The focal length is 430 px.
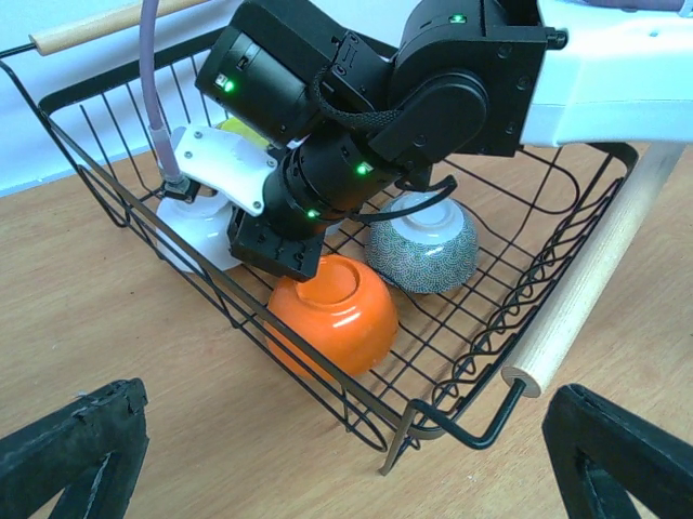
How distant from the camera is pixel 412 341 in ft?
1.290

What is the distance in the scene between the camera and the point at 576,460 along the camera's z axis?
8.2 centimetres

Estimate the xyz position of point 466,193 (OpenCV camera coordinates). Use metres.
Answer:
(0.153, -0.079, 0.526)

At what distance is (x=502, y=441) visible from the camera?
0.341 metres

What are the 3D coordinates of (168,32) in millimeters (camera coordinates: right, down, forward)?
(-209, -267, 502)

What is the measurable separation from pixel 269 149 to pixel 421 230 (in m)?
0.155

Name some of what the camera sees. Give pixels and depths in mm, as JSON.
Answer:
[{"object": "white bowl", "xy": [193, 231], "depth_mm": 380}, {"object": "speckled bowl", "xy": [422, 247], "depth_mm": 388}]

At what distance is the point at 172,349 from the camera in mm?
390

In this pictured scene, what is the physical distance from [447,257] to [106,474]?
343 millimetres

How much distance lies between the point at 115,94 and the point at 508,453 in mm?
560

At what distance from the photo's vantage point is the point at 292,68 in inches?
8.47

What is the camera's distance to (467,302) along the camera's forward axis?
1.381 ft

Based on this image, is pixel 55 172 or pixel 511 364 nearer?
pixel 511 364

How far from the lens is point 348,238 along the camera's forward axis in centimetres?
46.8

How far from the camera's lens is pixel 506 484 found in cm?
32.1

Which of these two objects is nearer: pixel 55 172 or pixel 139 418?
pixel 139 418

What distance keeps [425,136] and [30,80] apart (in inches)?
18.82

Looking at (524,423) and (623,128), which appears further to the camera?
(524,423)
